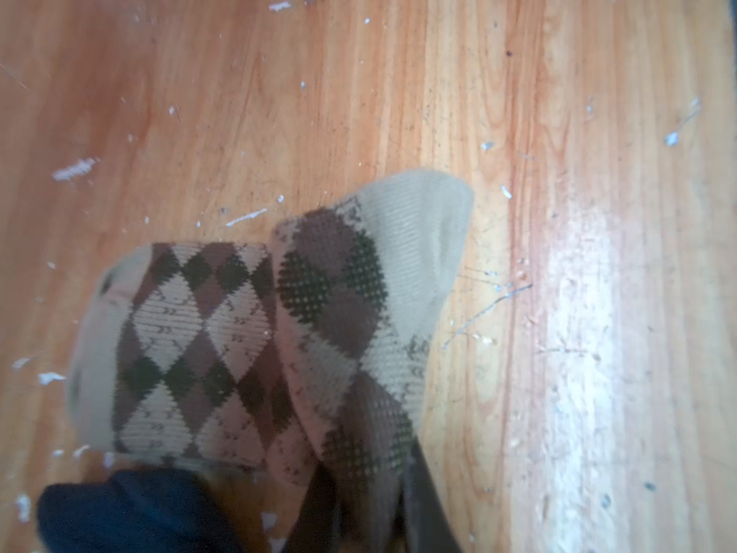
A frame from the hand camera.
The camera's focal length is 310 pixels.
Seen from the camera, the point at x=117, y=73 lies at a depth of 6.7 inches.
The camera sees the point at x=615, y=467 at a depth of 3.8 inches.
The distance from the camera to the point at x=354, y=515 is 2.6 inches.
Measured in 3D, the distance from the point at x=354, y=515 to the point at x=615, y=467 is 3.3 inches.
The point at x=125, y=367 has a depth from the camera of 4.7 inches.
